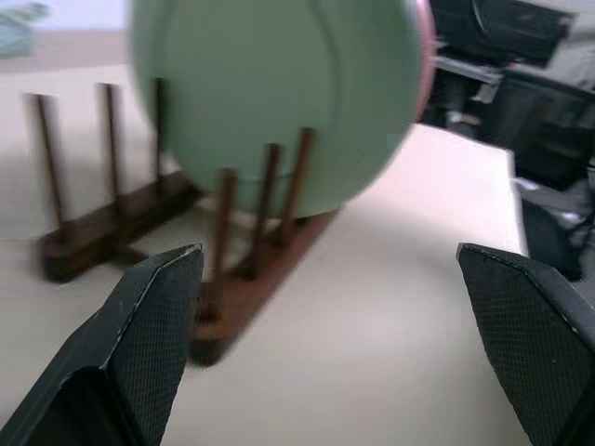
The depth of the spot at x=320, y=203 is 239 mm.
The distance between the lens and the spot at x=111, y=100 is 196 mm.
The distance between the lens and the spot at x=363, y=46 is 177 mm.
